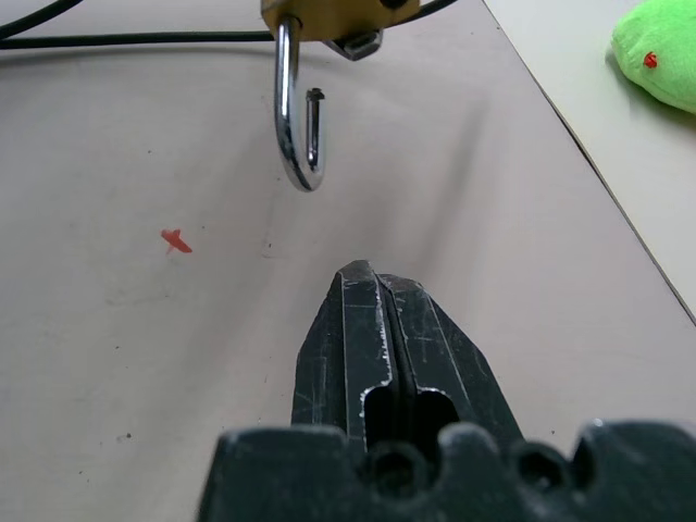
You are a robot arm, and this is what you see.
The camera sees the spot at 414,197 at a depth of 205 mm.
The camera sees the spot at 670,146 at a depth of 240 mm.
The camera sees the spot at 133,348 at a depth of 151 mm.
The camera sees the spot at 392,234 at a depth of 192 mm.
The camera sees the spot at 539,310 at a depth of 183 mm.
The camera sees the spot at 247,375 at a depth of 151 mm.
